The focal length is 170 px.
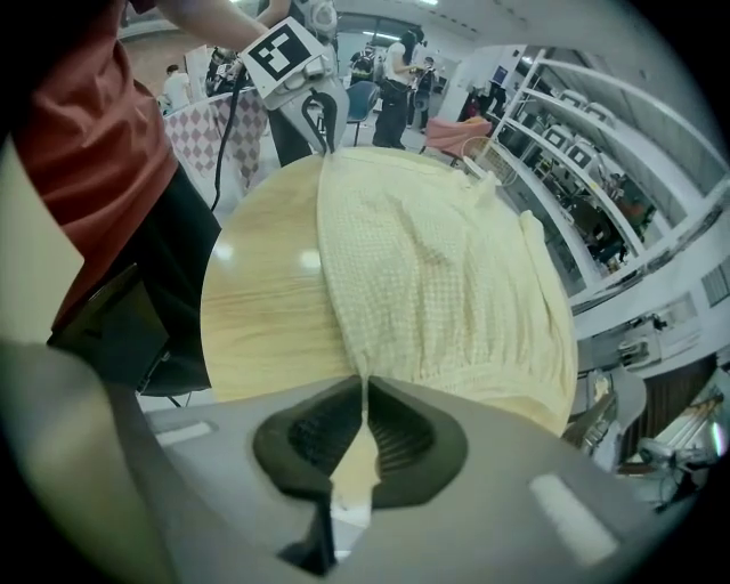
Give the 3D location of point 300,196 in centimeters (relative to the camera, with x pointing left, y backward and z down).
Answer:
(8.9, -20.8, -12.8)

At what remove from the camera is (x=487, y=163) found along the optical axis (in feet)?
6.084

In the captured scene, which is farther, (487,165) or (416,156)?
(487,165)

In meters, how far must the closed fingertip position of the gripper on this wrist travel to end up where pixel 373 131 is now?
3.456

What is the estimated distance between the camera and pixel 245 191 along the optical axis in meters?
1.003

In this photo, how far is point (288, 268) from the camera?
0.552 ft

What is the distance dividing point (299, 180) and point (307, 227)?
9.6cm

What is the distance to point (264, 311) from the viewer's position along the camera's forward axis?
0.484ft

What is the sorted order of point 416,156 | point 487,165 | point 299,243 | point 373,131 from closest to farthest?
point 299,243
point 416,156
point 487,165
point 373,131

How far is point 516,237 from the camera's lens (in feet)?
0.922

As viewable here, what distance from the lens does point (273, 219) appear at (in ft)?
0.614

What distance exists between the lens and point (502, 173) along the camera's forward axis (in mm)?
1803

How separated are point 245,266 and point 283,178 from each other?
0.153 m

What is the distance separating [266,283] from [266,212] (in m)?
0.100

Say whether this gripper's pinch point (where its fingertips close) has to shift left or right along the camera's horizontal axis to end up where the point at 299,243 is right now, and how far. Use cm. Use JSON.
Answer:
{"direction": "left", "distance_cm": 6.8}

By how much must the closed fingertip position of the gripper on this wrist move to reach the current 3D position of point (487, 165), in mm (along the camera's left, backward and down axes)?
(-1795, -1772, -1897)

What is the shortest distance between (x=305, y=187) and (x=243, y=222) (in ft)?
0.321

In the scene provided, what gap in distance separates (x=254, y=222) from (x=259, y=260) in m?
0.058

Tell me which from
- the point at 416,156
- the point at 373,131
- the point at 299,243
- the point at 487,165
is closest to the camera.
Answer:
the point at 299,243

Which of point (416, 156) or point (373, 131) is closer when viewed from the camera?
point (416, 156)

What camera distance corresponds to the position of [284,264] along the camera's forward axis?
17.0 cm

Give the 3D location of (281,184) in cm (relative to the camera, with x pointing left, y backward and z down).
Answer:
(12.3, -21.1, -15.5)

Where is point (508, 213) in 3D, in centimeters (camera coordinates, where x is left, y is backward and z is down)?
(-32.8, -31.0, -17.8)

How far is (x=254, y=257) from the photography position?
166 mm

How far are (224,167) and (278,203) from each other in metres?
1.121
